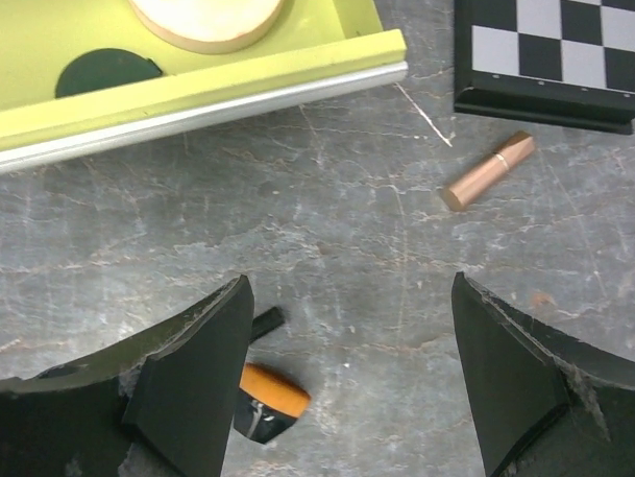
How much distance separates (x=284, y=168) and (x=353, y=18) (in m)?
0.118

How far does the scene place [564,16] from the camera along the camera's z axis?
326mm

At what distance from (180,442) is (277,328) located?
216mm

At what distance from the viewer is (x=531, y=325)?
97mm

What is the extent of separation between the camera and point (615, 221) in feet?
1.115

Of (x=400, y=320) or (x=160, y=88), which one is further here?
(x=400, y=320)

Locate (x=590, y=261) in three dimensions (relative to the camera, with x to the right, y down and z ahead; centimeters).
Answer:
(21.3, 1.8, 33.2)

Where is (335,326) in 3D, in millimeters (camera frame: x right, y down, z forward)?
(13, 60, 309)

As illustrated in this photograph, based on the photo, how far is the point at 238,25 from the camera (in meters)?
0.243

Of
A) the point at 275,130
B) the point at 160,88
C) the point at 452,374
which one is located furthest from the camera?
the point at 275,130

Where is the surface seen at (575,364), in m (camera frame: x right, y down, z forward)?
(0.044, 0.022, 0.074)

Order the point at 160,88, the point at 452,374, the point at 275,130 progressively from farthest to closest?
1. the point at 275,130
2. the point at 452,374
3. the point at 160,88

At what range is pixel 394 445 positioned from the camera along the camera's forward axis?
0.298m

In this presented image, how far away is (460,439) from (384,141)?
219mm

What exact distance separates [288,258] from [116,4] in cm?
17.7

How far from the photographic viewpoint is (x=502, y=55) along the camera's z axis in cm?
31.5

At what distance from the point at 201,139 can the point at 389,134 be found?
0.136m

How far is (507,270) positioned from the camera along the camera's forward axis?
1.067ft

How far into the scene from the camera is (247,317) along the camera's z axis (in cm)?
14.1

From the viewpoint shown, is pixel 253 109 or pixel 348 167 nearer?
pixel 253 109

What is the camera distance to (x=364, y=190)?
328mm

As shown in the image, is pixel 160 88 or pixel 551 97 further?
pixel 551 97
